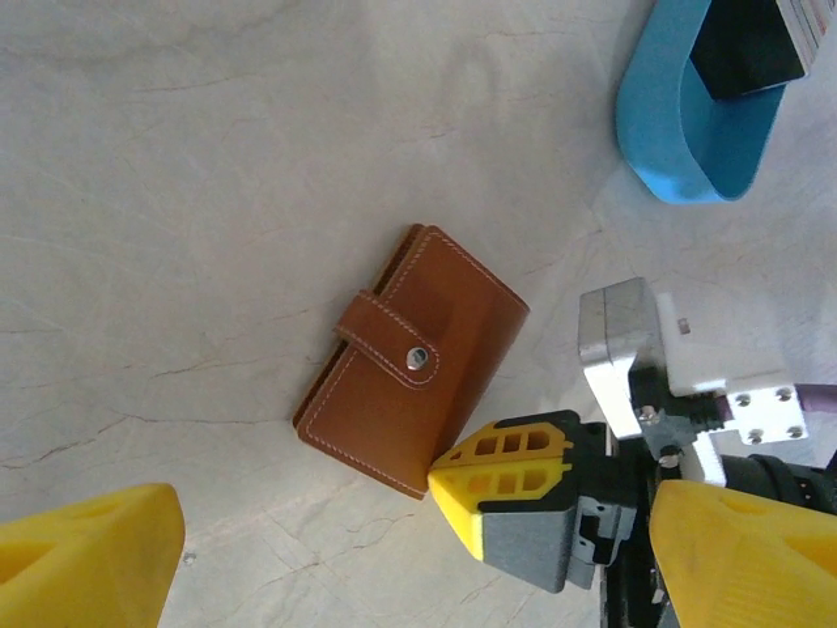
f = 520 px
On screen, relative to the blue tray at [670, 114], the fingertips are lower.
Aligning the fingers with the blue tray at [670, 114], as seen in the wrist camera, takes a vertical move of 5.0 centimeters up.
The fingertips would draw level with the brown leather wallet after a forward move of 12.6 centimeters.
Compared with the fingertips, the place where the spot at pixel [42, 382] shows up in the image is higher.
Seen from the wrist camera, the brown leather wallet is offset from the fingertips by 0.6 centimeters to the right.
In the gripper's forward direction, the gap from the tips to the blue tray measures 22.0 centimeters.
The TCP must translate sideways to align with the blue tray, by 13.7 centimeters to the right.
